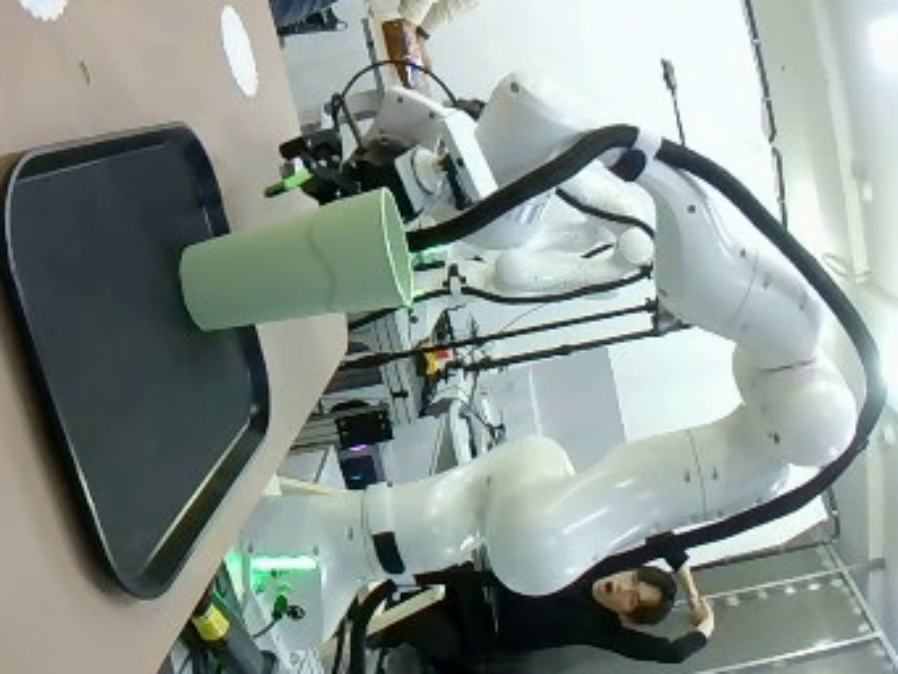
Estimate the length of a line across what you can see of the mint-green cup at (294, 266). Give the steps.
Physical size ≈ 6.9 cm
Endpoints: (285, 220), (304, 315)
Size in the image = sqrt((304 - 285)^2 + (315 - 220)^2) = 97 px
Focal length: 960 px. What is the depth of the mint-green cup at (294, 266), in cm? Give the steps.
Distance = focal length * physical size / size in the image = 960 * 6.9 / 97 = 68.3 cm
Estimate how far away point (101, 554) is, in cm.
49.0
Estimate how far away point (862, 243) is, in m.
3.74
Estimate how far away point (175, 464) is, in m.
0.62
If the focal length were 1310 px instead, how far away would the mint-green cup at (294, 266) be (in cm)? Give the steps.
Distance = focal length * physical size / size in the image = 1310 * 6.9 / 97 = 93.2 cm
